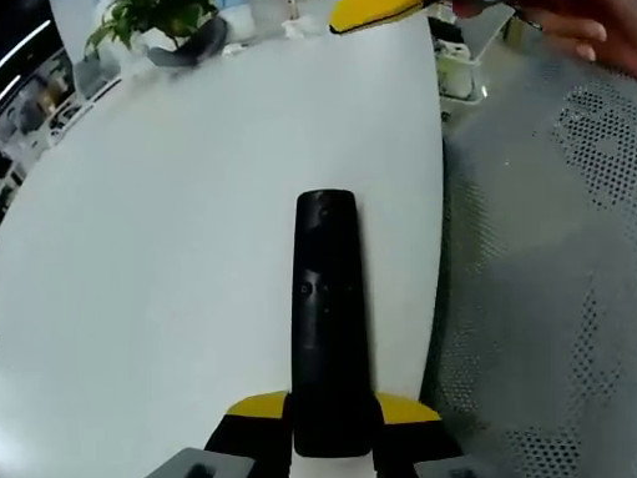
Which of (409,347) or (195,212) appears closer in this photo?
(409,347)

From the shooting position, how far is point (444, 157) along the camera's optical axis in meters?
0.206

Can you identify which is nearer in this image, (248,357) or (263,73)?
(248,357)

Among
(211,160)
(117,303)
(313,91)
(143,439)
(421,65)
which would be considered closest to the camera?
(143,439)

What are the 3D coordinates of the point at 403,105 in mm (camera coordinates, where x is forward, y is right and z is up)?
(241, 85, 142)

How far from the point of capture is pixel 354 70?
0.969ft

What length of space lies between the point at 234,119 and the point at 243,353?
0.764 ft

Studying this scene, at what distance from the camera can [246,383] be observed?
0.406 feet

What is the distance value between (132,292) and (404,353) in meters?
0.191

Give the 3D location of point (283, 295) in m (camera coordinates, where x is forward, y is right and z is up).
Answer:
(0.149, -0.020, -0.032)

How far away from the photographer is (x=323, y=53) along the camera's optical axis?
343 mm

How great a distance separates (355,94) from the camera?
10.13 inches

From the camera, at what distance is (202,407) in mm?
117

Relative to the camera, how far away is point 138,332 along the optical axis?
14.4 cm

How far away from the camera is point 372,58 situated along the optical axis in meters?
0.320

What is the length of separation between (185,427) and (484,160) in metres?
0.268

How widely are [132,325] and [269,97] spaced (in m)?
0.264

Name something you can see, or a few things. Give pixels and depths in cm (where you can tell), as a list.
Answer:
- long black remote control (327, 316): 11.2 cm
- potted green plant (160, 3)
- white table (160, 229): 18.8 cm
